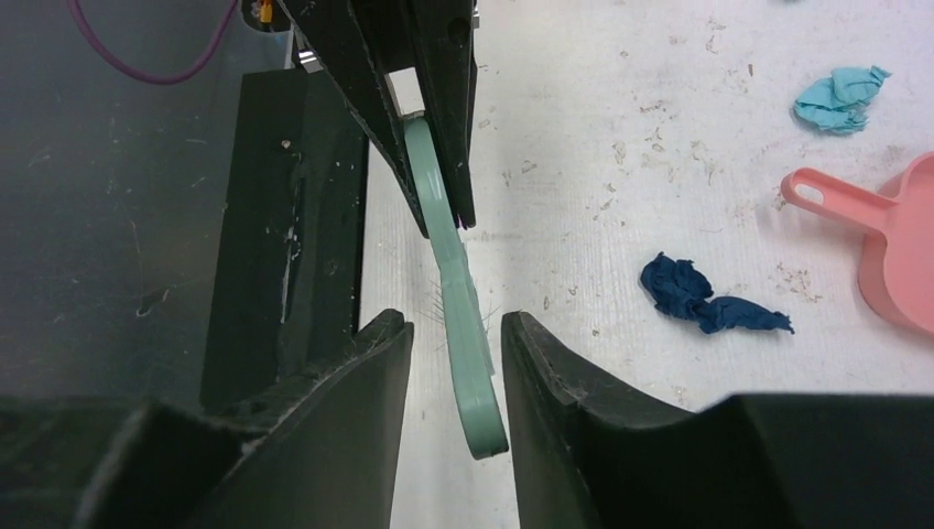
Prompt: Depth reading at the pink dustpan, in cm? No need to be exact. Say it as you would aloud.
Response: thirty-four centimetres

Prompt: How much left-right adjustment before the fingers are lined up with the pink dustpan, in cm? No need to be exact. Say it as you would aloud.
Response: thirty-one centimetres to the right

